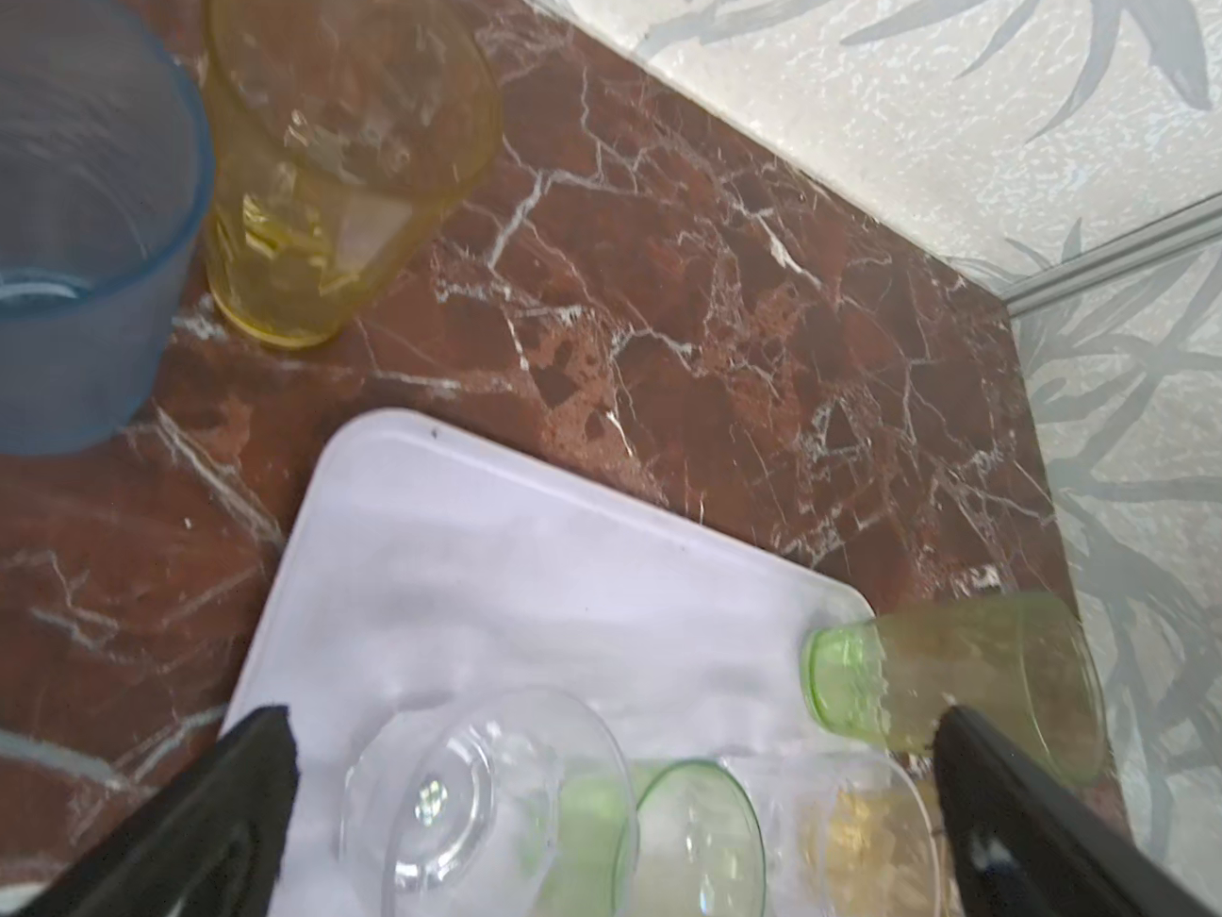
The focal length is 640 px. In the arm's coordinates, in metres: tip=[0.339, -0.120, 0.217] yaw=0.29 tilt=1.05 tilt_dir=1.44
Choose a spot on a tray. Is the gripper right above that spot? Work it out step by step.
Tray: at (469, 570)
Spot straight below the gripper: (309, 721)
Gap right in the image: about 0.057 m
Gap up in the image: about 0.059 m
Image right, in the arm's axes = (cos(yaw), sin(yaw)) = (cos(0.29), sin(0.29)) = (0.958, 0.286)
Image up, in the arm's axes = (-sin(yaw), cos(yaw)) = (-0.286, 0.958)
Move = gap right * image right + gap up * image up = 0.057 * (0.958, 0.286) + 0.059 * (-0.286, 0.958) = (0.038, 0.073) m
Goal = tip + move = (0.339, -0.120) + (0.038, 0.073) = (0.377, -0.047) m
Length of the move = sqrt(0.038^2 + 0.073^2) = 0.082 m
Lined up (within 0.02 m)? 0.082 >= 0.02, so no
